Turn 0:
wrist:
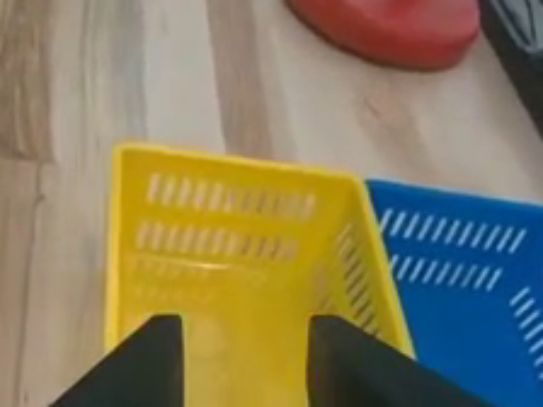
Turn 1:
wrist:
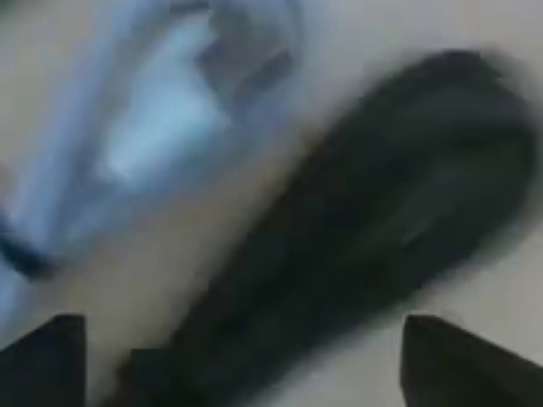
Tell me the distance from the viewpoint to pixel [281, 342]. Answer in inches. Pixel [281, 342] sits about 4.5 inches away.
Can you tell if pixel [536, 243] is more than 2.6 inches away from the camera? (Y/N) Y.
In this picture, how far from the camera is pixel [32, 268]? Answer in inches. It's roughly 4.3 inches from the lens.
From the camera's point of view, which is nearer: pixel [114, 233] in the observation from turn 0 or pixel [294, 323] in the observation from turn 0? Pixel [114, 233] in the observation from turn 0, it seems.
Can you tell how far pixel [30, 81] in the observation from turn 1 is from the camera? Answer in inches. The depth is 4.7 inches.
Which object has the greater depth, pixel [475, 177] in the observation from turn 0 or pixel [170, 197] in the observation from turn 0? Pixel [475, 177] in the observation from turn 0, by depth.
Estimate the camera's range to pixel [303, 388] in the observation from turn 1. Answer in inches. 5.2 inches from the camera.
